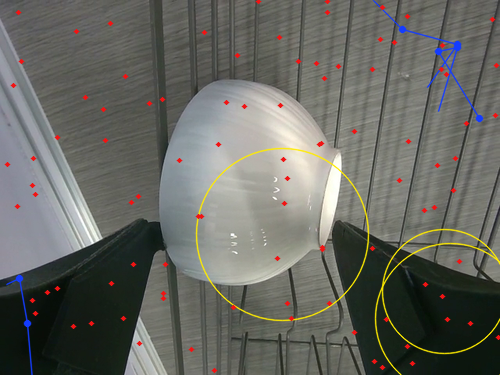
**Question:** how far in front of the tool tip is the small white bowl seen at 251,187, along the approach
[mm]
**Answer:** Estimated 7 mm.

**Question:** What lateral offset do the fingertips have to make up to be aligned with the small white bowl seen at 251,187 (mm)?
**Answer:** Close to 4 mm right.

